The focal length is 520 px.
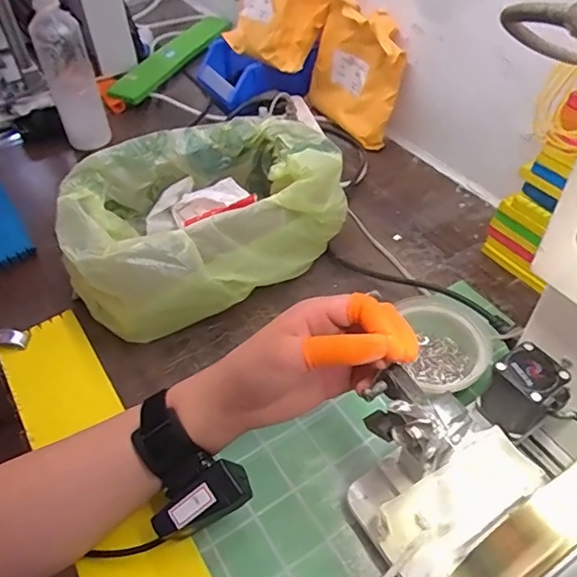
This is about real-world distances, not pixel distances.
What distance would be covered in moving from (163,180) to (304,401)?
337 millimetres

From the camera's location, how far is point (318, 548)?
402 mm

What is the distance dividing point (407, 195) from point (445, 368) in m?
0.304

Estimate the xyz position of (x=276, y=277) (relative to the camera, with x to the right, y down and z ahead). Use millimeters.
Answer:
(-13, -12, 565)

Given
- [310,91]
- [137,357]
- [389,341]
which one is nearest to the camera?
[389,341]

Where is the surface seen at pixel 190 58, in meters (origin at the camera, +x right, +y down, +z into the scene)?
(-0.189, -0.442, 1.002)

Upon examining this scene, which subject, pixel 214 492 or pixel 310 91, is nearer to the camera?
pixel 214 492

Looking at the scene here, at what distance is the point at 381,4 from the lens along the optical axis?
70.4 cm

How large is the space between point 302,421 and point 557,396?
0.703ft

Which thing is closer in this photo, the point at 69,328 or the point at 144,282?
the point at 144,282

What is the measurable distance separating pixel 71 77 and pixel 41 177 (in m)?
0.177

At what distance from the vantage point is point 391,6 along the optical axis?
0.684m

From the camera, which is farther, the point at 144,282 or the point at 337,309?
the point at 144,282

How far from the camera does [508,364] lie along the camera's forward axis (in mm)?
383

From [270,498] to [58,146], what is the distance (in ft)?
2.111

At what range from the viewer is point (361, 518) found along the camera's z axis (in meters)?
0.398

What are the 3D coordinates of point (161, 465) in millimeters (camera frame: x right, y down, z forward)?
(-92, 128, 379)

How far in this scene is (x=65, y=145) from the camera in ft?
2.657

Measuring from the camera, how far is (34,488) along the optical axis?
38.9 cm

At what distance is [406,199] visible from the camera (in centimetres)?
70.0

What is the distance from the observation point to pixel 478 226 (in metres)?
0.653

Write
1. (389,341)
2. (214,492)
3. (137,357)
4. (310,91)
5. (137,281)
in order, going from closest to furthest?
(389,341) → (214,492) → (137,281) → (137,357) → (310,91)

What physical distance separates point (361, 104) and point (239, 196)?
0.935ft
